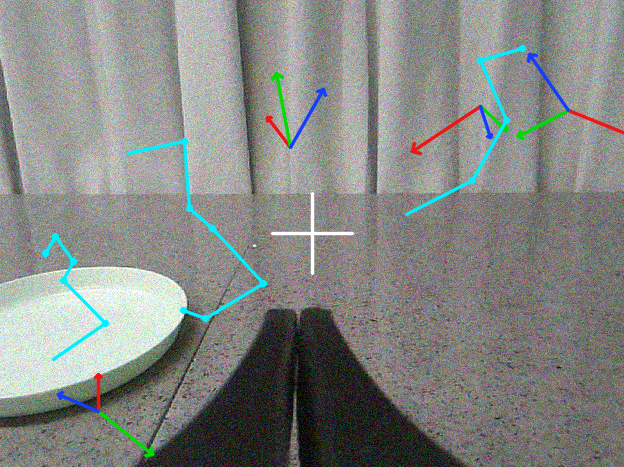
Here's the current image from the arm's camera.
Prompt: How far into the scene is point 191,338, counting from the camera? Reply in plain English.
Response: Around 0.401 m.

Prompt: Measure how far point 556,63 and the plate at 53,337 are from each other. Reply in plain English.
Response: They're about 0.691 m apart.

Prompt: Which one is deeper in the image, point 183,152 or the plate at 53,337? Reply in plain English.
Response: Point 183,152 is the more distant one.

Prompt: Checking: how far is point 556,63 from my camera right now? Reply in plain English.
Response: 0.761 m or so.

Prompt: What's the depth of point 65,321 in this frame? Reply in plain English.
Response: Around 0.434 m.

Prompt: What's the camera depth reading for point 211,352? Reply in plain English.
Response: Maybe 0.383 m.

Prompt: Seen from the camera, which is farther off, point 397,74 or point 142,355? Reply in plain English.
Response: I think point 397,74.

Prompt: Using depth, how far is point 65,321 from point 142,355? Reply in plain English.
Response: Around 0.116 m, point to point.

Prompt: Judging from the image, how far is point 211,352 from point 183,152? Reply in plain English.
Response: Approximately 0.468 m.

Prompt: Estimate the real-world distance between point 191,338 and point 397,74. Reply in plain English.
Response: roughly 0.502 m

